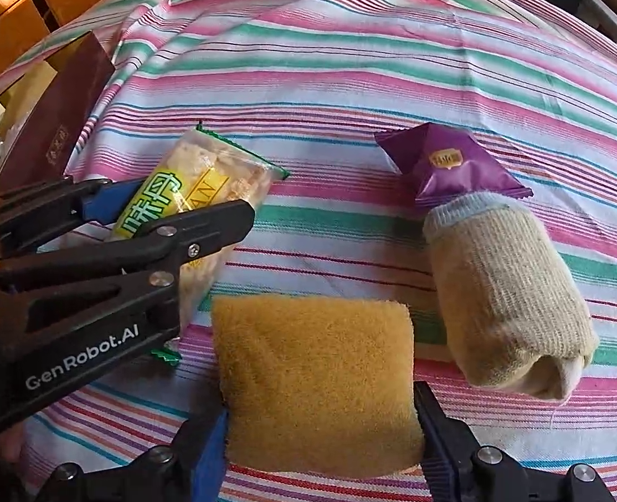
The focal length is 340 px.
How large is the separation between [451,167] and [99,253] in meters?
0.13

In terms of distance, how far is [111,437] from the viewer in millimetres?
113

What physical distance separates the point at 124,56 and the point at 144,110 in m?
0.12

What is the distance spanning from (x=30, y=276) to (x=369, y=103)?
0.19m

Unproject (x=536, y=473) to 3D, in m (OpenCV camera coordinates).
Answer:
(0.058, 0.054, 0.058)

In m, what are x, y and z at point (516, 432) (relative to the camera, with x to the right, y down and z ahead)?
(0.083, 0.069, 0.102)

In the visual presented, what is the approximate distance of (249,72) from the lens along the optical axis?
21.9 cm

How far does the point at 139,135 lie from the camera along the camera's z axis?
7.75 inches

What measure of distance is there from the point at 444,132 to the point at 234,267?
0.11 m

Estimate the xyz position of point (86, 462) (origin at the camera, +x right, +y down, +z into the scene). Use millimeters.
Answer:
(-103, 90, 107)

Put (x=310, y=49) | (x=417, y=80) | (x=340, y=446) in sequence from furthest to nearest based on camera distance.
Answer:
(x=310, y=49), (x=417, y=80), (x=340, y=446)

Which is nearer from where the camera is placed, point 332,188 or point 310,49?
point 332,188

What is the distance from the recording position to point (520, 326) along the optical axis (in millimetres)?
85

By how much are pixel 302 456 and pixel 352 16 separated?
1.048ft

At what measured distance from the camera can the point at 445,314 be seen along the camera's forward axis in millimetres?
110

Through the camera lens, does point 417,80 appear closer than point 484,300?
No

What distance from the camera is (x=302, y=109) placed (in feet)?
0.63

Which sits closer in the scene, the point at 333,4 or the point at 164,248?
the point at 164,248

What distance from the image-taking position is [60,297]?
0.215 feet

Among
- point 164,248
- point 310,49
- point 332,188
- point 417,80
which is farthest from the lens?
point 310,49

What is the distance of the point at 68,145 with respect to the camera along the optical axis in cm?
19.7

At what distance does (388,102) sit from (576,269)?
14.2 centimetres

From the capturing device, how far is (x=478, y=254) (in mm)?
101
